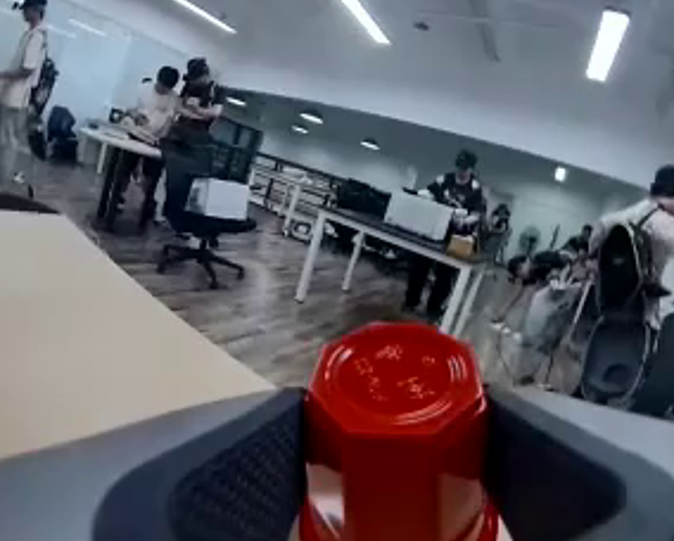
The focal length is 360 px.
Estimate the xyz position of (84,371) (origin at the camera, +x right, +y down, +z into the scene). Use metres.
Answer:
(-0.220, 0.092, 0.287)

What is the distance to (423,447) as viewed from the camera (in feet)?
0.253

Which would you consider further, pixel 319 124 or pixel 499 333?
pixel 319 124

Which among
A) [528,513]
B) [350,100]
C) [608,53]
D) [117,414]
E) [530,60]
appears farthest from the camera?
[350,100]

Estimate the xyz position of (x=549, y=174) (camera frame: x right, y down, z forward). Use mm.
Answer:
(2871, -1255, 4197)

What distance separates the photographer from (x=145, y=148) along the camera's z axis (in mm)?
2708

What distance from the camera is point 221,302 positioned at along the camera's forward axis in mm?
2327

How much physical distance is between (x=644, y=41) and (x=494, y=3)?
1.691 m

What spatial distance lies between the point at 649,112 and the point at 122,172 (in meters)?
5.938

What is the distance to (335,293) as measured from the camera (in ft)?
10.471

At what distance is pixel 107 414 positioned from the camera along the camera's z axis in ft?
0.839

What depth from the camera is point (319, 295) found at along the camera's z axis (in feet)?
9.948

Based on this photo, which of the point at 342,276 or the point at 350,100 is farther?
the point at 350,100

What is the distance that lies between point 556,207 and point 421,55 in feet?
9.401

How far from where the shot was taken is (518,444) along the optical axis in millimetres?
75

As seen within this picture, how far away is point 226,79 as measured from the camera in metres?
5.412

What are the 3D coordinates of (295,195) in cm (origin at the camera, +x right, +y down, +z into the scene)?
(-57.5, -100.3, 478.9)

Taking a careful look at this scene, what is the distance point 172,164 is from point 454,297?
2.131 meters

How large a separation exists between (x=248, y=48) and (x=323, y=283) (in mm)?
4422

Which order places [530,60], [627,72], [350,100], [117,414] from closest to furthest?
[117,414]
[627,72]
[530,60]
[350,100]

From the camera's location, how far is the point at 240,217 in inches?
95.79

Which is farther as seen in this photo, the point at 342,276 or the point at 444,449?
the point at 342,276
